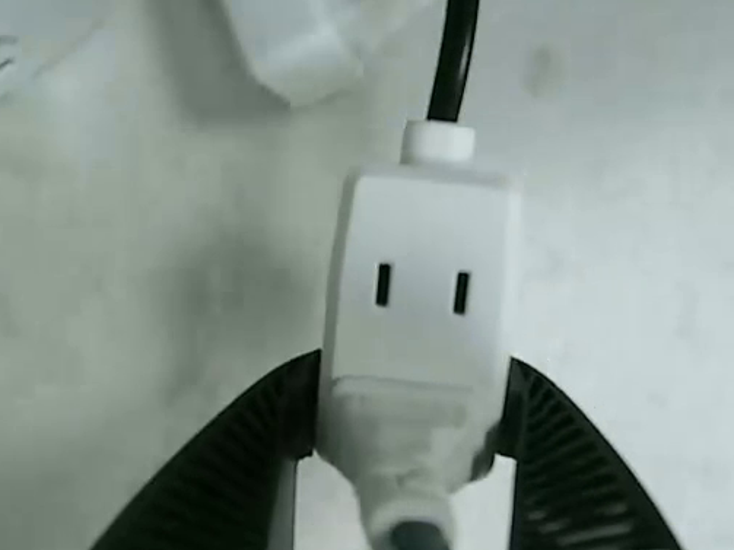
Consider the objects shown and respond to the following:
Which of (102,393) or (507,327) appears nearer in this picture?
(507,327)

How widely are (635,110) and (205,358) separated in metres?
0.125

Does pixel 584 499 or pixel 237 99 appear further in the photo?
pixel 237 99

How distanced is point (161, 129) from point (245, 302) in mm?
49

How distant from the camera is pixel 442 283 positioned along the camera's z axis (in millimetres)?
112

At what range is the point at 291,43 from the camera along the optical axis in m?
0.147

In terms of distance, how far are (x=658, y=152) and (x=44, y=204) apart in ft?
0.506

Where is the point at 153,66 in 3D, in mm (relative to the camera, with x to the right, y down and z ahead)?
(-54, -53, 172)

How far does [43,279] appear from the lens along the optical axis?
16.9 cm

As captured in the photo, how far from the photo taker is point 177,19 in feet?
0.568

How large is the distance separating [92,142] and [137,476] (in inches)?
3.30

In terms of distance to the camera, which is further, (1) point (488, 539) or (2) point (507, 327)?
(1) point (488, 539)

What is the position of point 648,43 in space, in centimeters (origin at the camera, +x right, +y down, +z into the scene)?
(7.2, -5.9, 16.7)

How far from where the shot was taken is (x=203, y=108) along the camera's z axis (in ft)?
0.560

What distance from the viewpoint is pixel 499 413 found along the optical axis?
0.111 m

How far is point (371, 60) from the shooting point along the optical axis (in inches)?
6.69

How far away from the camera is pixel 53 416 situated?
168 mm

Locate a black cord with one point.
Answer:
(453, 29)

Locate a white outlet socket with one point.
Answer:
(422, 283)
